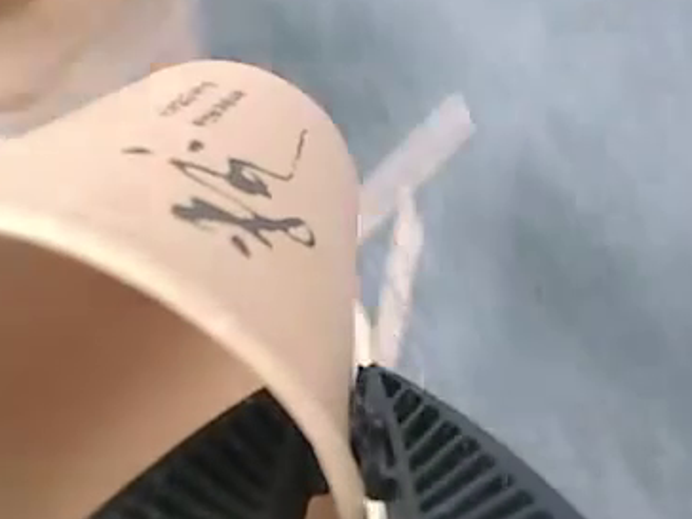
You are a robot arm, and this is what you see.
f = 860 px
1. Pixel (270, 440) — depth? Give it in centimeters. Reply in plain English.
The distance from the camera to pixel (270, 440) is 11.3 cm.
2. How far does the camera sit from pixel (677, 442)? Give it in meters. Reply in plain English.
The range from the camera to pixel (677, 442) is 0.353 m.
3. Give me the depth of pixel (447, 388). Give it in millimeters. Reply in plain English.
From where the picture was taken, pixel (447, 388) is about 360 mm away.
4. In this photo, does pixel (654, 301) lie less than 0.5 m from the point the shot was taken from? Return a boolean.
True
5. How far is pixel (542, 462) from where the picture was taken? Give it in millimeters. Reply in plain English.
The estimated depth of pixel (542, 462) from the camera is 351 mm.
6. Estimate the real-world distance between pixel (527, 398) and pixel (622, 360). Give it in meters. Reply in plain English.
The real-world distance between pixel (527, 398) and pixel (622, 360) is approximately 0.045 m.
